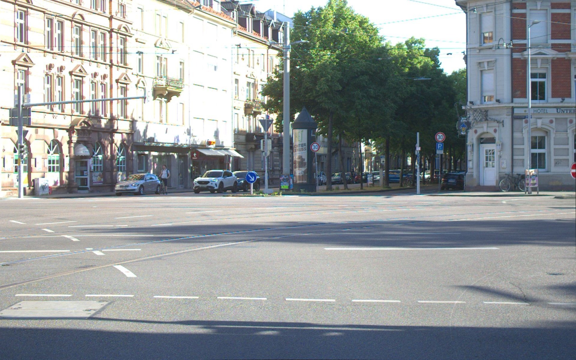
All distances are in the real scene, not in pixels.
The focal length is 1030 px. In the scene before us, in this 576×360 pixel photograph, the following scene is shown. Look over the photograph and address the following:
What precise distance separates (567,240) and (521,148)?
130 feet

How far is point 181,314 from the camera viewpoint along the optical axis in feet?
31.9

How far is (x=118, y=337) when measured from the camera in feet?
27.8

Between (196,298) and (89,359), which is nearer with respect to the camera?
(89,359)

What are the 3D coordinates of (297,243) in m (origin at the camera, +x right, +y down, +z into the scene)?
(0.20, 1.17, 18.01)

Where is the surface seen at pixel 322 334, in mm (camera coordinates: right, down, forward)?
(319, 1352, 8856)

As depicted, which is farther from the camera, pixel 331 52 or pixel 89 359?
pixel 331 52

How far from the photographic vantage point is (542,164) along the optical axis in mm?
58175

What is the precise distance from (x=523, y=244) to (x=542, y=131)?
41.0m

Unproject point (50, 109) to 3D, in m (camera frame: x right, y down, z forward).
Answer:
(-14.55, -4.14, 63.56)

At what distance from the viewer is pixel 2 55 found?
5803 cm

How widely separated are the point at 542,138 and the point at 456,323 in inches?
1984

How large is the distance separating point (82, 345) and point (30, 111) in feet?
170

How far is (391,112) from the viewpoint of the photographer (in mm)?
69714

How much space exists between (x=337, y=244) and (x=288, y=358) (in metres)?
10.2

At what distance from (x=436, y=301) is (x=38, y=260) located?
253 inches

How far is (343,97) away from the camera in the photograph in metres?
68.6

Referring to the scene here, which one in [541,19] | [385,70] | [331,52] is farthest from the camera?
[385,70]

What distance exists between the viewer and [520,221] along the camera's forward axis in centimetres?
2422

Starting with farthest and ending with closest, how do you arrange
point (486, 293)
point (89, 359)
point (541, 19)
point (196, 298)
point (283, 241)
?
point (541, 19)
point (283, 241)
point (486, 293)
point (196, 298)
point (89, 359)

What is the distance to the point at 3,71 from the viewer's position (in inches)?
2320

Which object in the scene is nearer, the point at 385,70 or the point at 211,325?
the point at 211,325

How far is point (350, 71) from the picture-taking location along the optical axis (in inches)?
2612
